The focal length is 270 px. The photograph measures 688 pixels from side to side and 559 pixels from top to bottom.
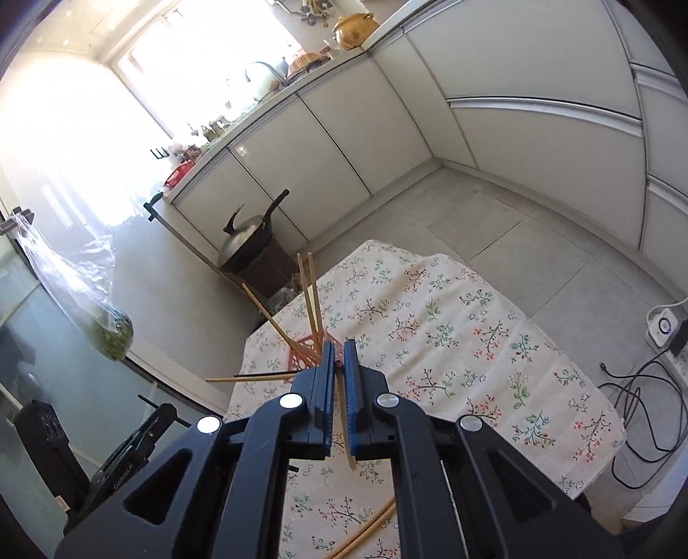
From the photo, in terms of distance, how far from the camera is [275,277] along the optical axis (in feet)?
3.703

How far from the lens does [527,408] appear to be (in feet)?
0.744

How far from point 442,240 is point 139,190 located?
1.316 m

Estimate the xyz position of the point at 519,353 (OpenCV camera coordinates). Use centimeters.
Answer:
(22.5, 9.4, 27.7)

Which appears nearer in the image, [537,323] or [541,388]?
[541,388]

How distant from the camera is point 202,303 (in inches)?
37.32

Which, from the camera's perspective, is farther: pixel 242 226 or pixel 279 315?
pixel 242 226

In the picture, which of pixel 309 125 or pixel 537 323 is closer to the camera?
pixel 537 323

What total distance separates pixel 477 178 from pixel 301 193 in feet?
2.753

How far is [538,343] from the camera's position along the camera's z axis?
10.51 inches

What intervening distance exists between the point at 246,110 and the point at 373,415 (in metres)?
1.888

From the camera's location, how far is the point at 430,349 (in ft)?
1.212

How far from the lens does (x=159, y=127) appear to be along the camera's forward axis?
1335 millimetres

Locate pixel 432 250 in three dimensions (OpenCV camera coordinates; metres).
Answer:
(0.318, -0.106, 0.921)

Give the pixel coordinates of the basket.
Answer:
(306,351)

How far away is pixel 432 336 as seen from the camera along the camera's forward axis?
0.383 meters

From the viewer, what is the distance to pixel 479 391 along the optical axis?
0.280 metres

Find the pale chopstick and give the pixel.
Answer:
(342, 416)

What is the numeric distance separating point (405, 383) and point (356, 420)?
0.316m
